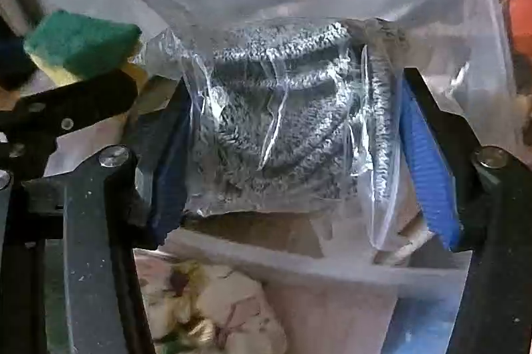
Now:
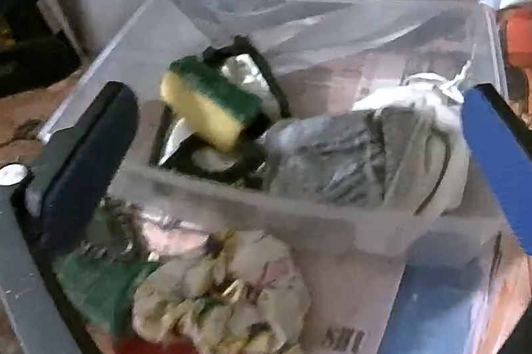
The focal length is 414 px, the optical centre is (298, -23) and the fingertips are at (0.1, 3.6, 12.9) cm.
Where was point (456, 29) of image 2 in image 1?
[453, 11]
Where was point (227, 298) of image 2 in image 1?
[195, 339]
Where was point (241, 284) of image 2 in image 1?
[210, 324]
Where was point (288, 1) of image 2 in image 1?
out of view
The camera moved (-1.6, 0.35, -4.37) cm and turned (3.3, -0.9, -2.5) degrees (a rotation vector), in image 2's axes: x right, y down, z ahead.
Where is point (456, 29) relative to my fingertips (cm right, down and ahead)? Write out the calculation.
In image 1: (453, 11)
Lens distortion: too large to triangulate
Depth ~ 28.7 cm
Right of the camera ~ 11.6 cm
Down from the camera ~ 3.8 cm
From the fingertips = (right, down, depth) - fingertips = (11.6, 3.8, 28.7) - (0.1, 3.6, 12.9) = (11.5, 0.2, 15.8) cm
If I closed now, would that point be between the fingertips? no
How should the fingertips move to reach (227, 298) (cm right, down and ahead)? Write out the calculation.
In image 1: (195, 339)
Lens distortion: too large to triangulate
Depth ~ 15.9 cm
Right of the camera ~ -3.5 cm
Down from the camera ~ 16.2 cm
From the fingertips = (right, down, depth) - fingertips = (-3.5, 16.2, 15.9) - (0.1, 3.6, 12.9) = (-3.6, 12.6, 3.0) cm
If I closed now, would that point be between the fingertips? no
